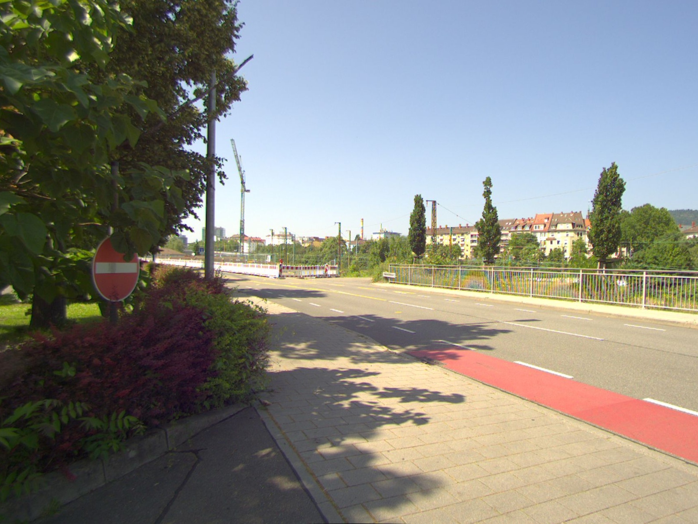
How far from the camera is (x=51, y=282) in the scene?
4156mm

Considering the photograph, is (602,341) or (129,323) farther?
(602,341)

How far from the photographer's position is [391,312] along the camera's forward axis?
486 inches

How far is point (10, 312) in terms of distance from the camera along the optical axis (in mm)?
9253

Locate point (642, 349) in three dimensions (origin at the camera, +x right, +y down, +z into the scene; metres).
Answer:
(5.23, 1.50, 7.49)

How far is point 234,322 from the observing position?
3.90 m

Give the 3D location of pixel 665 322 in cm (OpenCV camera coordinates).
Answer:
(868, 159, 1153)

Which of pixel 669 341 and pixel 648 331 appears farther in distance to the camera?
pixel 648 331

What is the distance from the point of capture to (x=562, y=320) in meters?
11.2

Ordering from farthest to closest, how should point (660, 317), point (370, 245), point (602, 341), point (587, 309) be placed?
point (370, 245) > point (587, 309) > point (660, 317) > point (602, 341)

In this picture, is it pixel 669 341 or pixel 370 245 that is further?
pixel 370 245

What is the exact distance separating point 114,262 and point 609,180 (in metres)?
19.1

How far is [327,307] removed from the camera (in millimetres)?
13297

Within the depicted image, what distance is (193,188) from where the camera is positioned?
8.38 m

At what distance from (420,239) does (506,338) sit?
892 inches

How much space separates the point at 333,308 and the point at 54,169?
10.1m

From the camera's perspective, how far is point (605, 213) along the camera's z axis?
17763 millimetres

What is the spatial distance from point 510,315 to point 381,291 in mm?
8455

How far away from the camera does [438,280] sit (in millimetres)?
25641

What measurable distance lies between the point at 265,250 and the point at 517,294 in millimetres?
26445

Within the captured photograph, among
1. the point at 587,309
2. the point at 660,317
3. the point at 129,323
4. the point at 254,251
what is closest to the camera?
the point at 129,323

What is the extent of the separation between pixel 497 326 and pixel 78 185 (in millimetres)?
8658

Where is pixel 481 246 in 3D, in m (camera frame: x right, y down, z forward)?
(7.68, -0.84, 24.56)
